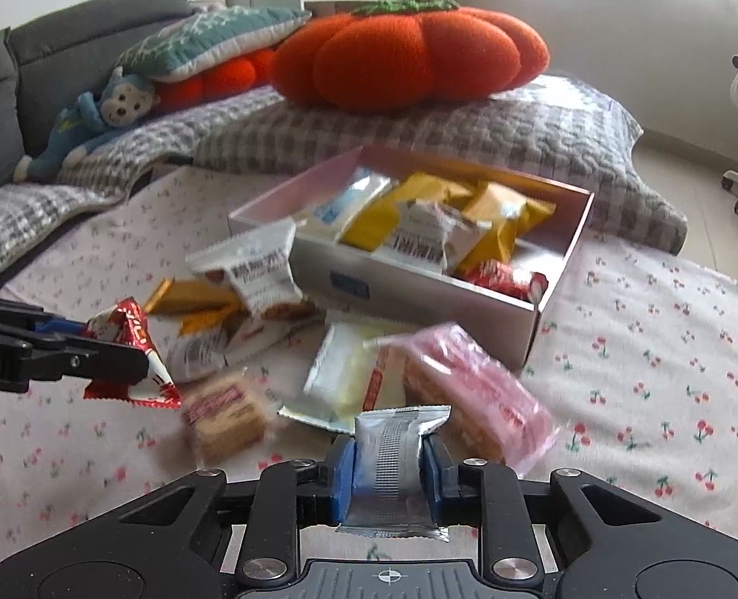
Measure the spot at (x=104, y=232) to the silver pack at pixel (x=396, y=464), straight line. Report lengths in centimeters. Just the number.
52.2

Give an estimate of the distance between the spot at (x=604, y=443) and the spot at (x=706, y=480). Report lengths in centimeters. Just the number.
6.8

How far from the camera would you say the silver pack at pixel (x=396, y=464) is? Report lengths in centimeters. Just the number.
11.5

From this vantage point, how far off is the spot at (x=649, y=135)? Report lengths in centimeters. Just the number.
170.2

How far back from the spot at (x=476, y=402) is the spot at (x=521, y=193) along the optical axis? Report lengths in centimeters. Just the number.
18.4

